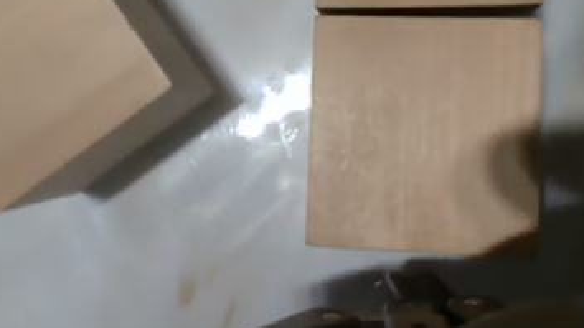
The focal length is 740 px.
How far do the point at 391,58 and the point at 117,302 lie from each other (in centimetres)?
13.5

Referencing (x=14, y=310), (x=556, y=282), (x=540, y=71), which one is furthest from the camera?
(x=14, y=310)

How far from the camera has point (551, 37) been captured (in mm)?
241

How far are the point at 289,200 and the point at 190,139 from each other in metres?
0.04

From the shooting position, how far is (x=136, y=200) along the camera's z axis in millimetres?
260

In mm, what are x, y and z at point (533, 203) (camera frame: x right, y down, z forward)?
(60, 10, 188)

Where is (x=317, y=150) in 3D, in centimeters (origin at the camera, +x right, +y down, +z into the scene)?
(0.7, -0.3, 19.3)

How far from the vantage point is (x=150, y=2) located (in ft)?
0.84

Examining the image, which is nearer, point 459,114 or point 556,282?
point 459,114

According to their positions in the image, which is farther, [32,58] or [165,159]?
[165,159]

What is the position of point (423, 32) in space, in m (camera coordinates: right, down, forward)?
(0.034, -0.034, 0.189)

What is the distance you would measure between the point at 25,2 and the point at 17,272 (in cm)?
10.7

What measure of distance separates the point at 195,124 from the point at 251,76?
2.6 cm

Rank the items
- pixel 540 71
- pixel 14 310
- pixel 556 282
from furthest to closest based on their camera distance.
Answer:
pixel 14 310 → pixel 556 282 → pixel 540 71

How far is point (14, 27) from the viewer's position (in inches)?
7.96

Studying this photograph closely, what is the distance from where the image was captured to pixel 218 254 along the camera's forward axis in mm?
257

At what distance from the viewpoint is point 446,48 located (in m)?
0.19

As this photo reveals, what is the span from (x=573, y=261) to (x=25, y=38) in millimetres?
180

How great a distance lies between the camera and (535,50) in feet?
0.61

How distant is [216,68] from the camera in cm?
25.5

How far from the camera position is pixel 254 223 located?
0.26m

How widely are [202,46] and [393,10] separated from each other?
0.09 meters
